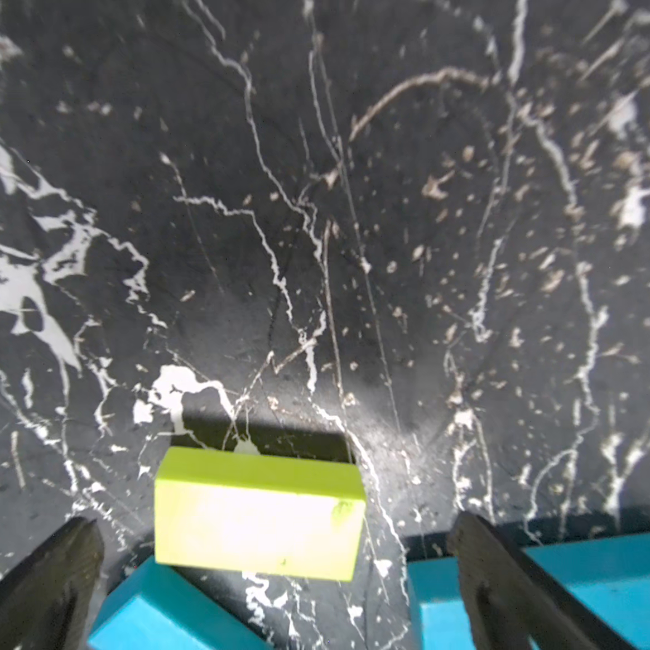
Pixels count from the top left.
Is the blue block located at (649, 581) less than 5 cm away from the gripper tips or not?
no
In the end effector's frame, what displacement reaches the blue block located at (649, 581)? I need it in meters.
0.110 m to the right, 0.027 m down, 0.006 m forward
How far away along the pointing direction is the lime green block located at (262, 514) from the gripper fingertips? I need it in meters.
0.011 m
